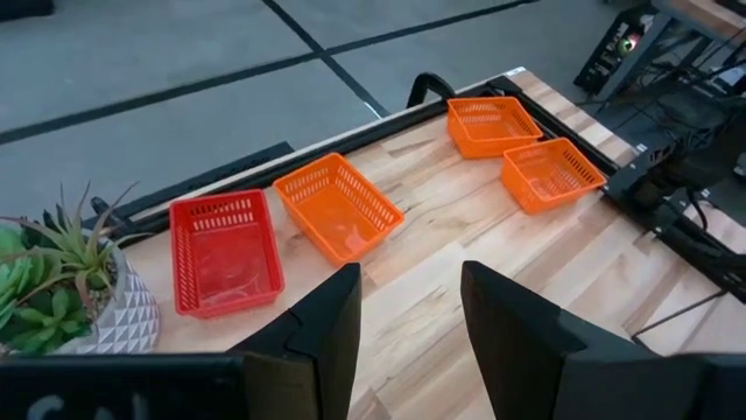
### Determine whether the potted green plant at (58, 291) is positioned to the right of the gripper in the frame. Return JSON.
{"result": false}

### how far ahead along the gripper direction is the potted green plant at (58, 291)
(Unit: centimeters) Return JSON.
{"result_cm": 16.2}

